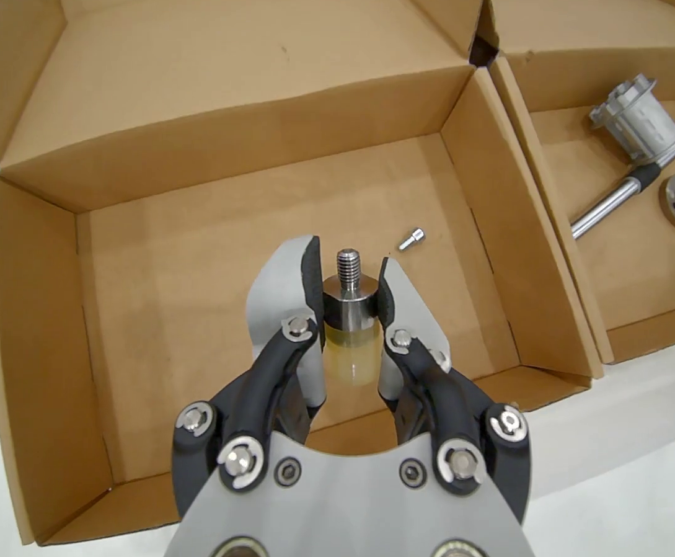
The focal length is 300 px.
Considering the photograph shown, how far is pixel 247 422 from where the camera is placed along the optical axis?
0.07 metres

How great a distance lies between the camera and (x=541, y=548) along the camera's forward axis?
0.20 meters

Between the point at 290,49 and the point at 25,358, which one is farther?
the point at 290,49

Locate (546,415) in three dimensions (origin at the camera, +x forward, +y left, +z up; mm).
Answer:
(214, -156, -103)

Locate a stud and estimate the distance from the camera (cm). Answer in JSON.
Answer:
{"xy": [348, 296], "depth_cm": 12.1}

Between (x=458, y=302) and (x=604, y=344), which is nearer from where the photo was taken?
(x=604, y=344)

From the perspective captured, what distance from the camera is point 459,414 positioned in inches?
2.70

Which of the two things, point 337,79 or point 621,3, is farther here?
point 621,3

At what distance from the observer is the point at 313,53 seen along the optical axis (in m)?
0.19

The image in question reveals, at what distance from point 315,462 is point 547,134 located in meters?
0.31

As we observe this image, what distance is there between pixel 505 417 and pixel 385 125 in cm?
21.3

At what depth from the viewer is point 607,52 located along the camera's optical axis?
0.652 ft

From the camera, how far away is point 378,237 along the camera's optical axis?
0.23 meters

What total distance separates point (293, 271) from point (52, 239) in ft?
0.63

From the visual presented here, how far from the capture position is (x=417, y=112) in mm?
216

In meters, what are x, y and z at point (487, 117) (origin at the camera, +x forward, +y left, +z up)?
(0.187, -0.100, 0.107)

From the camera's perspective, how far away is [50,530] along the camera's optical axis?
13.3 centimetres

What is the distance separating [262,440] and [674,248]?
0.36 meters
